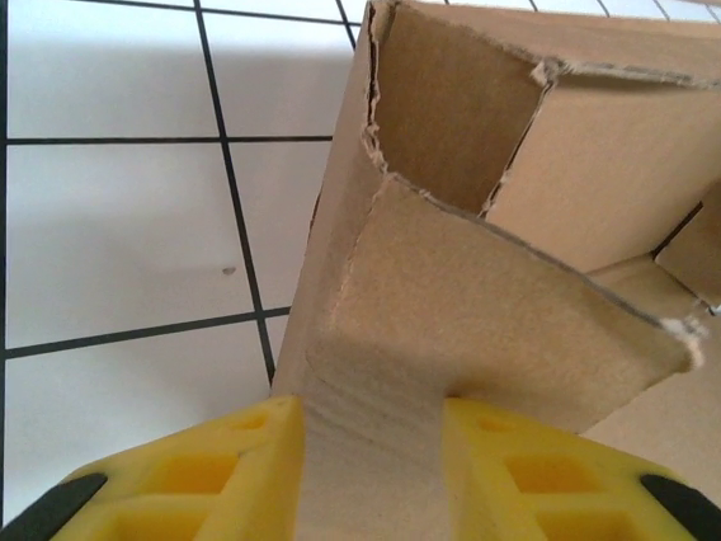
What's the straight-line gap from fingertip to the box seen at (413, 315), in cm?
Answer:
2.7 cm.
